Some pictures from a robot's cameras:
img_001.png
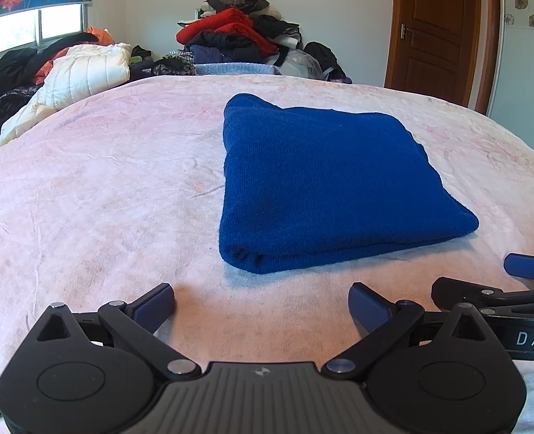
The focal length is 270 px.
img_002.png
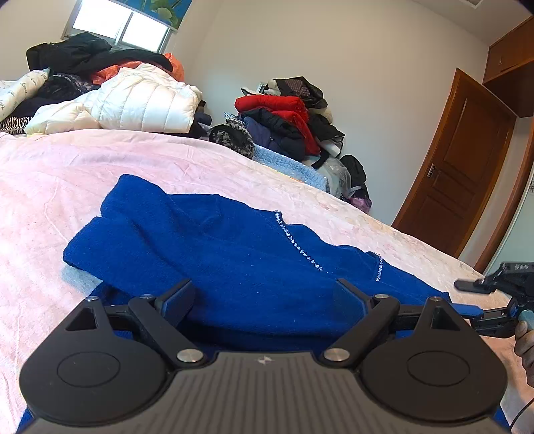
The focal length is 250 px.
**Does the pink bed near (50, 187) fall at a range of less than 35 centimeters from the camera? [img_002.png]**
Yes.

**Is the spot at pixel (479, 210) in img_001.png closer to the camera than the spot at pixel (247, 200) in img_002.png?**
Yes.

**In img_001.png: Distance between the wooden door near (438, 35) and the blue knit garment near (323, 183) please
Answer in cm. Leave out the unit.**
254.9

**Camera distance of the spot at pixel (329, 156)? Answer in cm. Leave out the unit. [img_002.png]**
190.3

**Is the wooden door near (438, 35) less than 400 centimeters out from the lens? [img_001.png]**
Yes.

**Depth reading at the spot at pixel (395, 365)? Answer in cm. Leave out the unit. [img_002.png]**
5.1

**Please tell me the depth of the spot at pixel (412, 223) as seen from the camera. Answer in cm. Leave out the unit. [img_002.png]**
213.9

